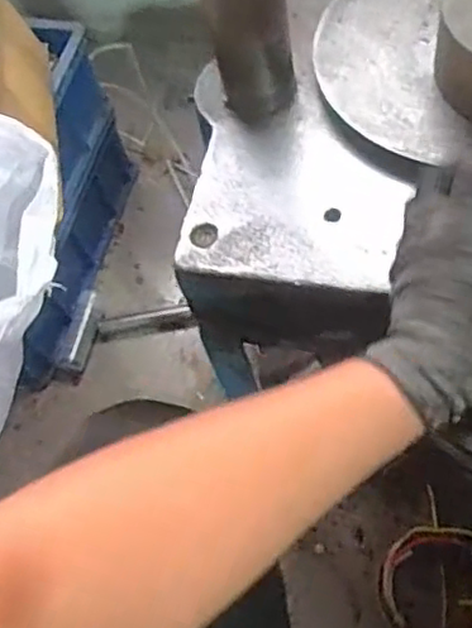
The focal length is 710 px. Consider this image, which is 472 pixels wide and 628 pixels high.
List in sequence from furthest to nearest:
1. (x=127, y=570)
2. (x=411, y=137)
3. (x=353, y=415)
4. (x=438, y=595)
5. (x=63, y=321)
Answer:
(x=63, y=321) > (x=438, y=595) > (x=411, y=137) > (x=353, y=415) > (x=127, y=570)

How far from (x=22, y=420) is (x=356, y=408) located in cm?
69.3

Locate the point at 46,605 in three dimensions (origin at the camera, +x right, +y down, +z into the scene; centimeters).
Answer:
(-7.8, 12.1, 32.8)

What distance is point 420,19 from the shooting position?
60.1 cm

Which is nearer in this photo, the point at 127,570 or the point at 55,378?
the point at 127,570

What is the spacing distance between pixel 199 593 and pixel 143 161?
0.883m

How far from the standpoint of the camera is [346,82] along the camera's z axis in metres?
0.579

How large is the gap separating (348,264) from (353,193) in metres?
0.066

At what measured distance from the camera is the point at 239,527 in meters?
0.365

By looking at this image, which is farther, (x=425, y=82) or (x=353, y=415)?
(x=425, y=82)

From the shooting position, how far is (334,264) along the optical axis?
20.90 inches

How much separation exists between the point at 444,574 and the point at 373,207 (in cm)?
47.8

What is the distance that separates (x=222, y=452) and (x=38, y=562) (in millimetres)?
90

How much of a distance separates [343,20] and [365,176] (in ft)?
0.527

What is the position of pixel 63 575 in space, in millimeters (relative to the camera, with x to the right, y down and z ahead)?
(-72, 110, 330)

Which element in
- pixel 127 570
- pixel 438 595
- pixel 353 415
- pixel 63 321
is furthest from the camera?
pixel 63 321

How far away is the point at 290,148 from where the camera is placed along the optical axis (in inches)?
23.26

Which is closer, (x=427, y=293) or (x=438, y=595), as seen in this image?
(x=427, y=293)

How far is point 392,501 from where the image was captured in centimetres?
86.7

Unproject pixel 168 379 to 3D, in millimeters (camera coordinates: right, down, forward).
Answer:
(-88, 85, 997)

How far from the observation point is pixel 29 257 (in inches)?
20.92

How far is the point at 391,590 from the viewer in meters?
0.793

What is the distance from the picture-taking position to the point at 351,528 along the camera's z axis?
86.3 centimetres
